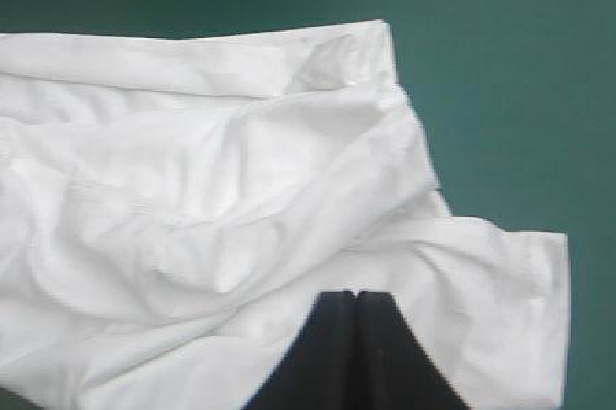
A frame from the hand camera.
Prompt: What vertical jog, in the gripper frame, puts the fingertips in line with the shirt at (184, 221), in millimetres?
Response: 103 millimetres down

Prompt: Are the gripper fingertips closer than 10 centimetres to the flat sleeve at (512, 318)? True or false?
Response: false

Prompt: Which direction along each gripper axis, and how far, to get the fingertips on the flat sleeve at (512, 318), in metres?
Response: 0.088 metres right / 0.138 metres down / 0.214 metres forward

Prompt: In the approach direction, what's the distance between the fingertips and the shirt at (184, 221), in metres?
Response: about 0.262 metres

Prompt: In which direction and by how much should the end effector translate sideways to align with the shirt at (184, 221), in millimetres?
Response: 99 millimetres left

